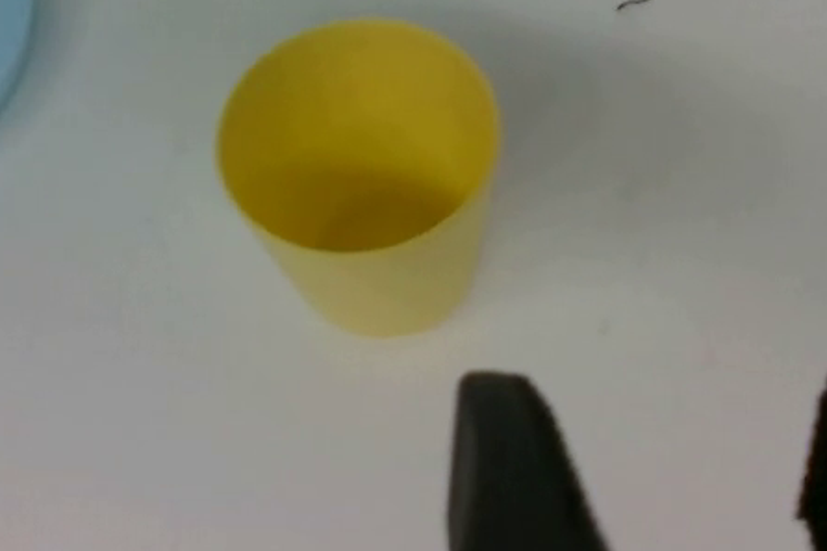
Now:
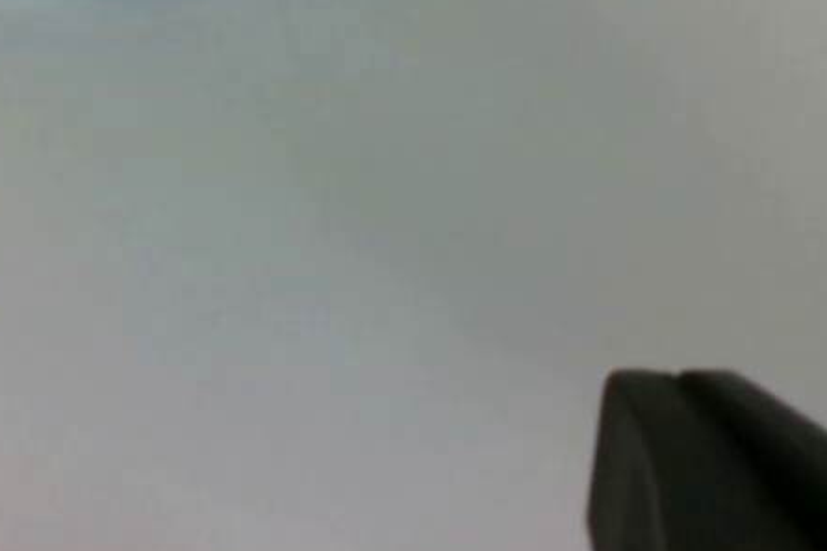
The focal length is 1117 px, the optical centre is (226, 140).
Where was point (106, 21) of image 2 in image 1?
[167, 378]
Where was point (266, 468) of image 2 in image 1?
out of view
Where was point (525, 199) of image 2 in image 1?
[618, 444]
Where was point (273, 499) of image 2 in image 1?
out of view
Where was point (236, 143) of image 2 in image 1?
[314, 468]
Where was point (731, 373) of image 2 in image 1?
on the gripper
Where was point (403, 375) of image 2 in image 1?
out of view
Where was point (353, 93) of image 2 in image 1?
[414, 380]
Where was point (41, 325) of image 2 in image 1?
out of view
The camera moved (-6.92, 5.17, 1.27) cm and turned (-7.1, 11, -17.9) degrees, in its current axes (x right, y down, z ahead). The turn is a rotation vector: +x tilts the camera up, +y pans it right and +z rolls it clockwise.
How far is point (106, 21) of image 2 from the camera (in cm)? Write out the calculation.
Match in image 1: (167, 378)
Lens distortion: small
Without the rotation = (167, 378) rotated by (7.1, -11, 17.9) degrees = (-98, 180)
Shift in x = -98 - 106 = -204 px
Pixels from centre = -98 - 226 = -324 px
Depth = (focal length * move right - pixels from centre * move ahead) / shift = (1117 * (-6.92) - (-324) * 1.27) / (-204) = (-7729.64 - (-411.48)) / (-204) = -7318.16 / (-204) = 35.9 cm
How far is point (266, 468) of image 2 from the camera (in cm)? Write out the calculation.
Match in image 1: out of view, so can't triangulate
Depth by eye: about 30.7 cm
